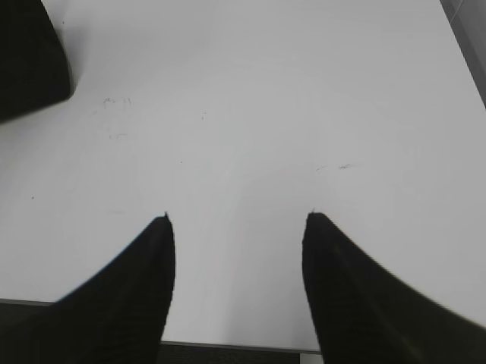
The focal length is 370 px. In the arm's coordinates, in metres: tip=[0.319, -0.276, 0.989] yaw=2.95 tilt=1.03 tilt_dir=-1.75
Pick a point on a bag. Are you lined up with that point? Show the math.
Bag: pixel (30, 62)
Where the gripper would land if it went straight down: (242, 353)
Error right in the picture ≈ -0.225 m
Error up in the picture ≈ 0.282 m
Picture right, in the arm's axes = (cos(yaw), sin(yaw)) = (cos(2.95), sin(2.95)) = (-0.982, 0.190)
Picture up, in the arm's axes = (-sin(yaw), cos(yaw)) = (-0.190, -0.982)
Move = error right * picture right + error up * picture up = -0.225 * (-0.982, 0.190) + 0.282 * (-0.190, -0.982) = (0.167, -0.320) m
Target = tip + move = (0.319, -0.276) + (0.167, -0.320) = (0.486, -0.596) m
Length of the move = sqrt(0.167^2 + (-0.320)^2) = 0.361 m
Lined up (within 0.02 m)? 0.361 >= 0.02, so no
